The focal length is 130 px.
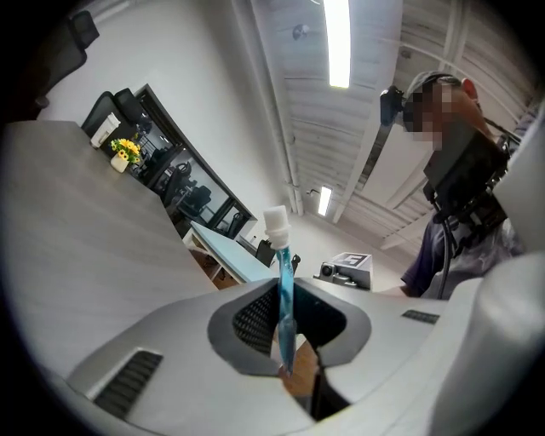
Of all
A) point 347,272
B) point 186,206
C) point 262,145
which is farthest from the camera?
point 262,145

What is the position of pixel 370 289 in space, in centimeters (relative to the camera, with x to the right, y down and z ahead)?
(13.5, 12.2, 16.2)

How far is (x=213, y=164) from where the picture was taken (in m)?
1.758

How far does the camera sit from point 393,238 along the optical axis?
106.26 inches

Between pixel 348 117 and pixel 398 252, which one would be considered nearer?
pixel 348 117

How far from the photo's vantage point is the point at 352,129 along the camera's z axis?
5.177ft

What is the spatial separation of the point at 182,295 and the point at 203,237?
0.722m

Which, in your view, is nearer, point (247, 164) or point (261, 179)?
point (247, 164)

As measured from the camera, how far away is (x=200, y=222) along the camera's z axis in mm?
2437

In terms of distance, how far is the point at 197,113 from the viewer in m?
1.190

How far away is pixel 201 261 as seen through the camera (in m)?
1.929

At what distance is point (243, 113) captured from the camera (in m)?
1.719

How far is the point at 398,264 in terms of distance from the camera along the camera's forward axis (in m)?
2.953

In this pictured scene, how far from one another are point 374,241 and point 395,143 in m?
3.211

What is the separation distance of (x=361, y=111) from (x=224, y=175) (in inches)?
89.74

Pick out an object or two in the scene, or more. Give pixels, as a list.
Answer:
- white cap (277, 220)

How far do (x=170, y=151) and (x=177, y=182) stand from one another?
2.259 feet

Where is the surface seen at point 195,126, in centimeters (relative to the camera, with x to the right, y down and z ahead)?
(-112.9, -109.2, 125.8)
